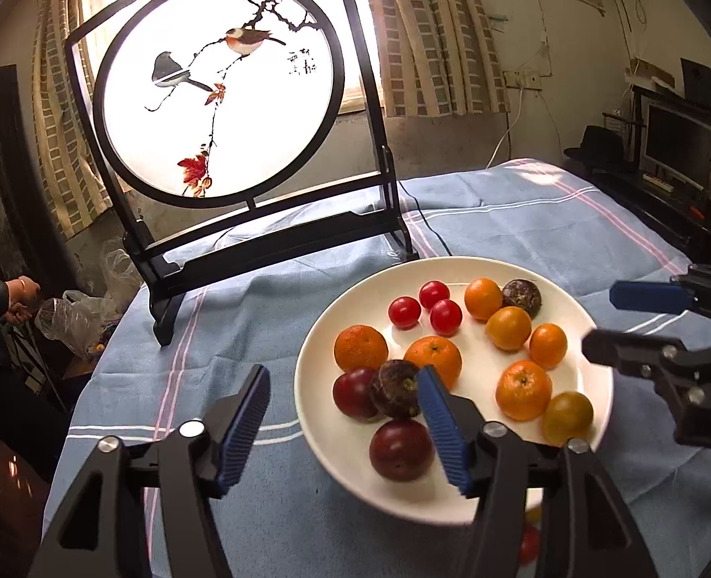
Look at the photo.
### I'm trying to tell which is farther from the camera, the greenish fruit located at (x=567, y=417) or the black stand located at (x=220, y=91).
The black stand.

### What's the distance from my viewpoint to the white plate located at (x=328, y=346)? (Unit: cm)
About 25.7 cm.

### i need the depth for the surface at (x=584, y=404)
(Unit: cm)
About 14.2 cm.

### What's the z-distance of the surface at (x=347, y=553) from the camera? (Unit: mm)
About 136 mm.

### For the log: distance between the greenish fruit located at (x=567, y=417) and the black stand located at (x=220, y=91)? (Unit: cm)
About 42.5 cm.

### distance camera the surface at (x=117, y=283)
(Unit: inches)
About 33.0 in.

